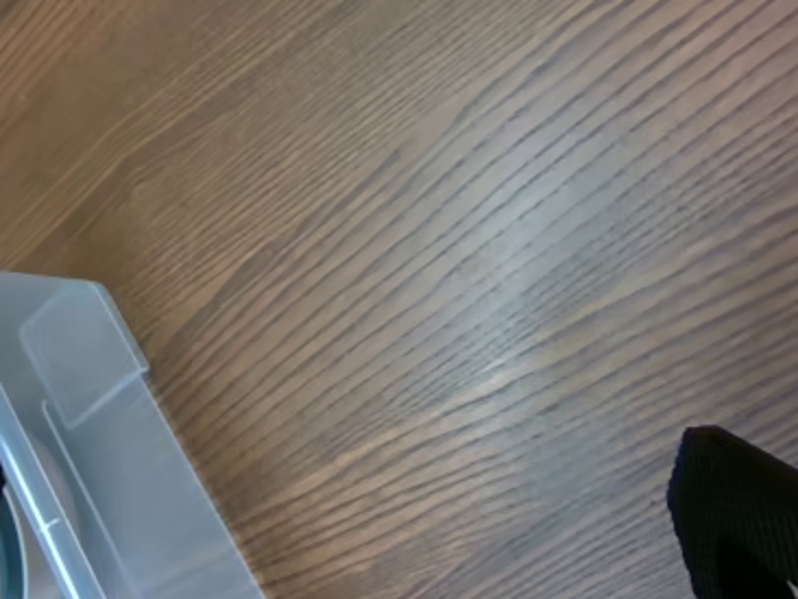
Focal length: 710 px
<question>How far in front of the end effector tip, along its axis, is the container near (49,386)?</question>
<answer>Approximately 25.8cm.</answer>
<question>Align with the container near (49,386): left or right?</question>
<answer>It's left for the container near (49,386).</answer>
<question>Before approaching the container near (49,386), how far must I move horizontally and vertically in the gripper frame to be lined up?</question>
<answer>You'd move 16.3cm to the left and 19.5cm down.</answer>
